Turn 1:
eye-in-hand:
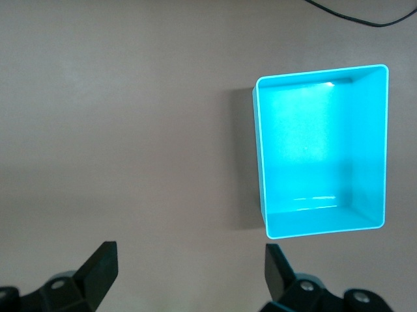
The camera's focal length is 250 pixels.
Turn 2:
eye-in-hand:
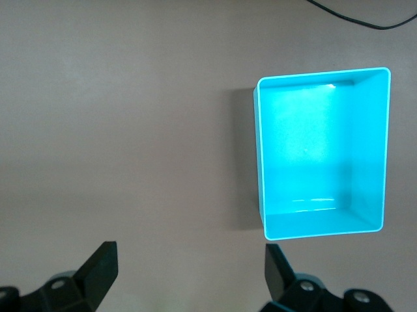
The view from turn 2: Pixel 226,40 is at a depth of 0.532m.
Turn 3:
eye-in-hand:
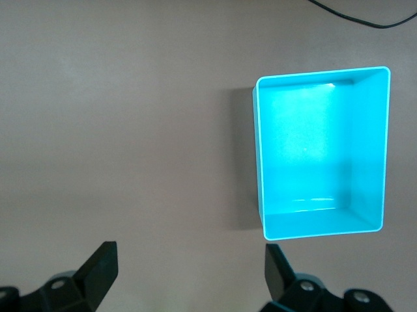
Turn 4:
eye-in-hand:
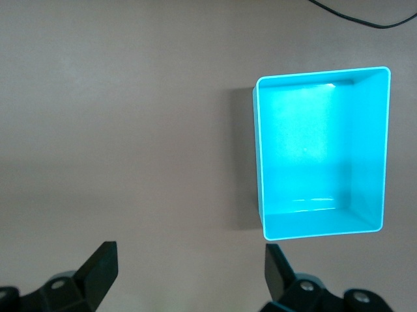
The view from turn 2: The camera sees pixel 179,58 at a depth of 0.538m.
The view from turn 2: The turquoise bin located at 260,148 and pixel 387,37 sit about 0.370m from each other.
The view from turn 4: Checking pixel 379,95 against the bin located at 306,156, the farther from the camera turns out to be the bin located at 306,156.
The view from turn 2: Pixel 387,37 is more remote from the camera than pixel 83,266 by 0.409m.
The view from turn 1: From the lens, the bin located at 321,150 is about 0.575m away.
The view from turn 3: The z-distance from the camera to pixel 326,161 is 0.575m.
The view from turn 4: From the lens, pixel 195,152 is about 0.574m away.
